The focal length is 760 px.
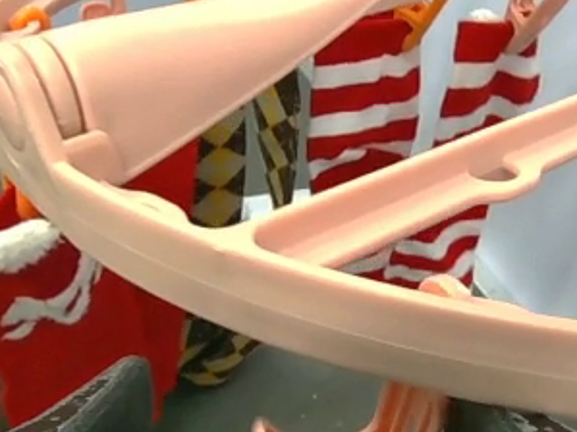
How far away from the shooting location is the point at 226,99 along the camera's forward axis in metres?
0.178

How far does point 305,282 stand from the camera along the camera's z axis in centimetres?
11.9

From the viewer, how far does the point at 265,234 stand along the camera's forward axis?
0.446 feet

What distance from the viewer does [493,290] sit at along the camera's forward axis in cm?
69.3

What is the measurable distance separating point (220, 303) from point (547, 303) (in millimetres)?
583

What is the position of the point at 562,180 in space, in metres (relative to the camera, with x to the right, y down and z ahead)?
(0.225, -0.029, 0.615)

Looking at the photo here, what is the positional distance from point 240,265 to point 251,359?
490 millimetres

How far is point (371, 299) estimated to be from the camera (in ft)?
0.376

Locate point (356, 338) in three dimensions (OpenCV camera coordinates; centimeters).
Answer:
(1.1, 1.9, 11.7)

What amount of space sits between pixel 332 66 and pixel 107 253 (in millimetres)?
262

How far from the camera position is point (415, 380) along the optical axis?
0.115 meters

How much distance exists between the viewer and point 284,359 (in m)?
0.604

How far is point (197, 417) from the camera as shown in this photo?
558 mm

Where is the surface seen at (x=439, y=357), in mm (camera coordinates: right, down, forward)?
(23, 21, 112)

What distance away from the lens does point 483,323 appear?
0.108 meters
